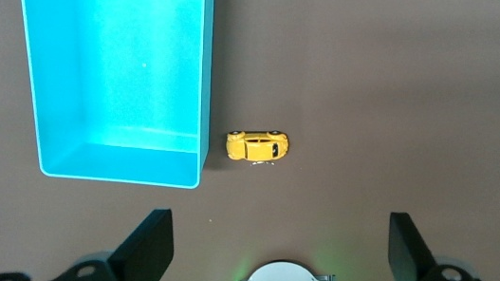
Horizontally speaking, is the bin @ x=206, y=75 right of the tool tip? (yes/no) No.
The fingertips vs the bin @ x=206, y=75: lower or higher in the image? Lower.
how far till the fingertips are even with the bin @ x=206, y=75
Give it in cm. ~41.2 centimetres.
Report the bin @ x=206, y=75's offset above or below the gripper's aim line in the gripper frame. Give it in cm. 5.5 centimetres up.
